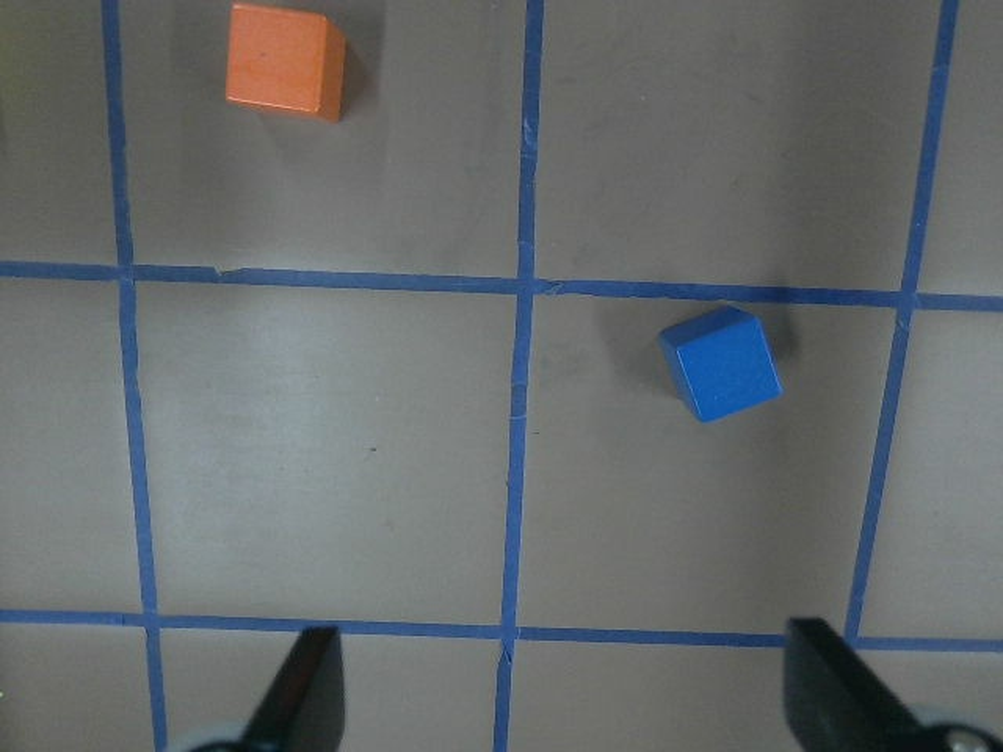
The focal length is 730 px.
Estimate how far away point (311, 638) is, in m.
0.138
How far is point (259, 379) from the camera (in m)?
0.462
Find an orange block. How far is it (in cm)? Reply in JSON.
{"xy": [284, 60], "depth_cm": 37.5}
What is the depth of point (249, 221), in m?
0.440
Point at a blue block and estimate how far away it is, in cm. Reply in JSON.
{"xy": [718, 364], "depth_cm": 40.9}
